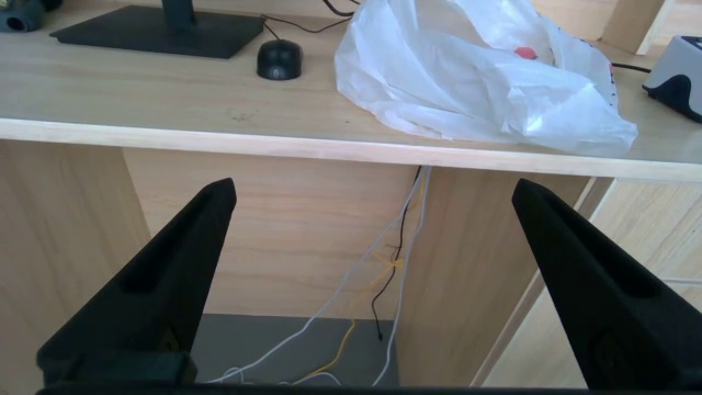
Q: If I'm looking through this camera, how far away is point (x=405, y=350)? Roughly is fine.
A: 989 millimeters
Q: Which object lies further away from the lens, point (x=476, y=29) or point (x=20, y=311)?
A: Point (x=20, y=311)
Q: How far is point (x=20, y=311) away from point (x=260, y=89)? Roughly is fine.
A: 567 millimeters
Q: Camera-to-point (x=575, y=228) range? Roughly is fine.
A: 101 millimeters
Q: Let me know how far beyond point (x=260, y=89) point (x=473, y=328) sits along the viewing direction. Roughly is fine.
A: 204 millimeters
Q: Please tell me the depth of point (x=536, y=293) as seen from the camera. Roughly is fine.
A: 421 millimeters
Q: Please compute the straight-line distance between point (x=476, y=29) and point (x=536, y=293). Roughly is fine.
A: 335 millimeters
